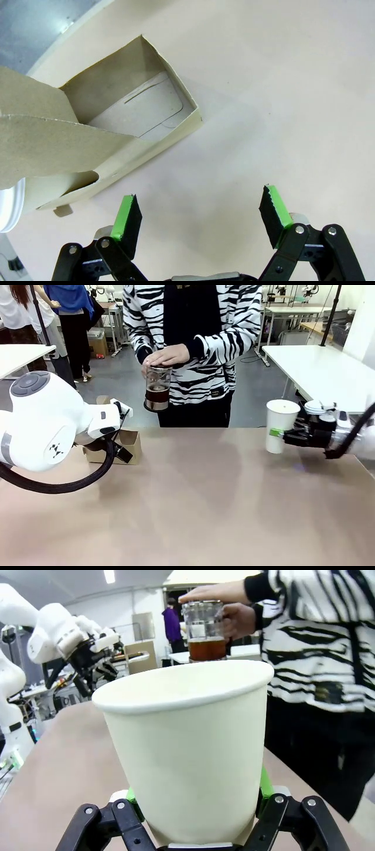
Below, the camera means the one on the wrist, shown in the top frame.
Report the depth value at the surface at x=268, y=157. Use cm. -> Approximately 22.7 cm.
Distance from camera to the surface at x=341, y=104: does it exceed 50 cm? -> no
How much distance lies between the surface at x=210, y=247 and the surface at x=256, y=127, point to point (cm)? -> Close to 15.0 cm.
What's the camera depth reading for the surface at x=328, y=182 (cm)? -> Depth: 21.4 cm.
